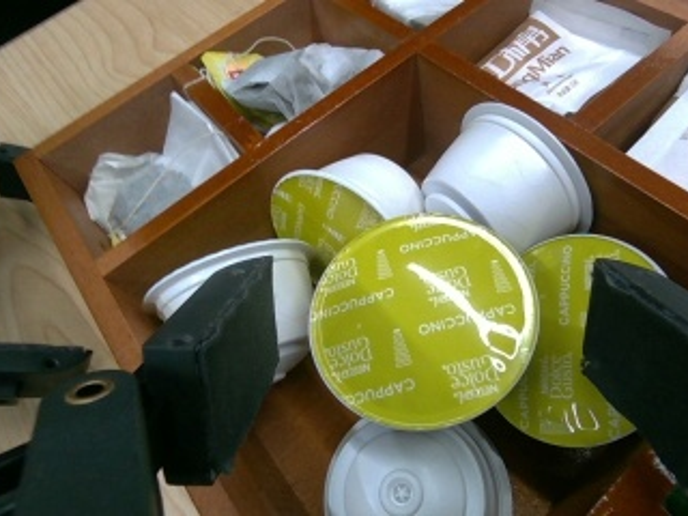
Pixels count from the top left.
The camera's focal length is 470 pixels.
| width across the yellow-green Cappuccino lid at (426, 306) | 5.2cm |
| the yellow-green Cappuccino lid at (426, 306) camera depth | 10.6cm |
